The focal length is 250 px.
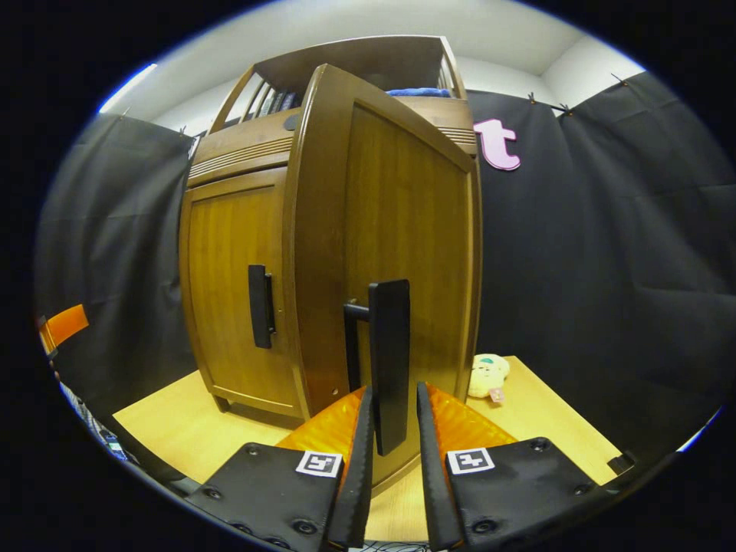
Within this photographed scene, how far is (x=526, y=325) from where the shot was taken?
82.2cm

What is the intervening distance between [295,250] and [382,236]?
0.262 feet

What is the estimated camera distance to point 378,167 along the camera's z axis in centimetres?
18.2

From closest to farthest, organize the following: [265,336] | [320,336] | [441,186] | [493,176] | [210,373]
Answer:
[320,336], [441,186], [265,336], [210,373], [493,176]

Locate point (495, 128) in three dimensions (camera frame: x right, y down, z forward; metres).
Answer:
(0.533, -0.745, 0.779)

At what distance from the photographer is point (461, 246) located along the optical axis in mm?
310

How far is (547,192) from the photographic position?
2.482 feet

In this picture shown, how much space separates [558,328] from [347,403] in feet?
3.433

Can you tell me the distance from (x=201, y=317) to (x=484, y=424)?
20.98 inches

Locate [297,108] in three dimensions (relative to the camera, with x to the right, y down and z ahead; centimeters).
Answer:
(-14.9, -37.4, 36.2)

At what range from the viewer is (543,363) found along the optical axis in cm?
79.4

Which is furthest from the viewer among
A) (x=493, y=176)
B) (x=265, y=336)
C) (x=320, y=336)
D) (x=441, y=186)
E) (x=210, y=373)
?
(x=493, y=176)

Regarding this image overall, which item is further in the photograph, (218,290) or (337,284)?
(218,290)

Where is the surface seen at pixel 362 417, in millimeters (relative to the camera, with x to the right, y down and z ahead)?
(-5, 79, 103)

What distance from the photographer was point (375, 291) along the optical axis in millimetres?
122

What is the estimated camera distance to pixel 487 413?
18.75 inches

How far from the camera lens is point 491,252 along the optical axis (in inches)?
33.24

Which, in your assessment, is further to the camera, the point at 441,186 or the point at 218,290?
the point at 218,290

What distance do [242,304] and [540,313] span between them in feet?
3.319

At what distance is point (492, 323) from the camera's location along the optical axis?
0.861 m

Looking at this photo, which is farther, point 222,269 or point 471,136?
point 222,269

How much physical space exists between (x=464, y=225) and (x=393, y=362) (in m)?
0.262

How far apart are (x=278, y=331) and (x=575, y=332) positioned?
3.583 feet
